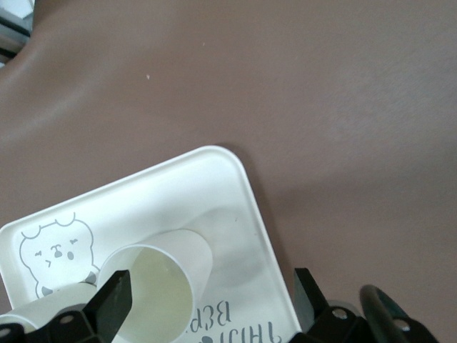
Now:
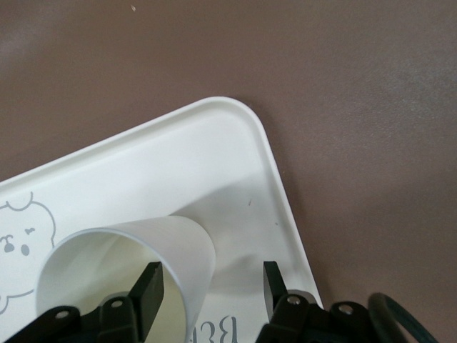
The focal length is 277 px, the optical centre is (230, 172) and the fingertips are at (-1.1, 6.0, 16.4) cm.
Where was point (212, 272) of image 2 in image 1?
[210, 269]
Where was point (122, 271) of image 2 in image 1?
[148, 269]
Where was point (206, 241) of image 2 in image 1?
[205, 247]
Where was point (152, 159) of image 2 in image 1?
[163, 189]
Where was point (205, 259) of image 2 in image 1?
[205, 260]
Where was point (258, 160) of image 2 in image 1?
[240, 190]
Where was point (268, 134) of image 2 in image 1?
[246, 171]
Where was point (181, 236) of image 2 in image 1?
[187, 246]
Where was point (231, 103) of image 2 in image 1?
[220, 150]
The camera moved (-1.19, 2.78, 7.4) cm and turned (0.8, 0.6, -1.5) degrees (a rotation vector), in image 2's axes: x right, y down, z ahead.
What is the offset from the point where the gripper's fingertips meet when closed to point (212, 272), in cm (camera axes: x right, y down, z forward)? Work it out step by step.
In image 1: (210, 269)
Lens distortion: small
Without the rotation = (210, 269) rotated by (-0.8, -0.6, 1.5) degrees = (204, 273)
Shift in x = 204 − 212 = -8 px, too small to triangulate
Depth by eye ≈ 18.3 cm
Right of the camera = (x − centre x) × depth ÷ focal length = (212 − 230) × 18.3 ÷ 277 = -1.2 cm
Down from the camera = (y − centre y) × depth ÷ focal length = (272 − 172) × 18.3 ÷ 277 = 6.6 cm
From the fingertips = (right, down, depth) − fingertips = (-1.2, 6.6, 18.3) − (-1.1, 6.0, 16.4) = (-0.1, 0.6, 1.9) cm
Is that point where the fingertips would close? no
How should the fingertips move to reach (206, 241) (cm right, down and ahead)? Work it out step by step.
In image 1: (205, 247)
Lens distortion: small
Without the rotation = (205, 247) rotated by (-0.8, -0.6, 1.5) degrees = (200, 251)
Shift in y = 251 − 241 = 10 px
Pixels from centre = 251 − 172 = 79 px
Depth = (focal length × move down − pixels from centre × move ahead) ÷ shift = (277 × 2.78 − 79 × 7.4) ÷ 10 = (770.06 − 584.6) ÷ 10 = 185.46 ÷ 10 = 18.5 cm
Right of the camera = (x − centre x) × depth ÷ focal length = (206 − 230) × 18.5 ÷ 277 = -1.6 cm
Down from the camera = (y − centre y) × depth ÷ focal length = (241 − 172) × 18.5 ÷ 277 = 4.6 cm
From the fingertips = (right, down, depth) − fingertips = (-1.6, 4.6, 18.5) − (-1.1, 6.0, 16.4) = (-0.5, -1.4, 2.1) cm
Is that point where the fingertips would close? no
